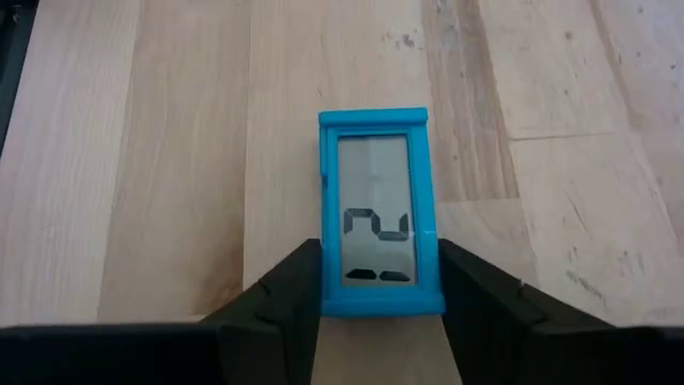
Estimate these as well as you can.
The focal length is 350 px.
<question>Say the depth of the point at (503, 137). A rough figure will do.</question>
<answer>~12cm</answer>
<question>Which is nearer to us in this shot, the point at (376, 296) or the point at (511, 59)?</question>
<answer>The point at (376, 296)</answer>
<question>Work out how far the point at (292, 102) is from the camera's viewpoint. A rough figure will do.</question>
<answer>~13cm</answer>
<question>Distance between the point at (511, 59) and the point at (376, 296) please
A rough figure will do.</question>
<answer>~10cm</answer>
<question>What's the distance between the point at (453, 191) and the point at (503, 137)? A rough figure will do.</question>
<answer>~3cm</answer>
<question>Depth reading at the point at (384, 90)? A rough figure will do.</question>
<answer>~13cm</answer>
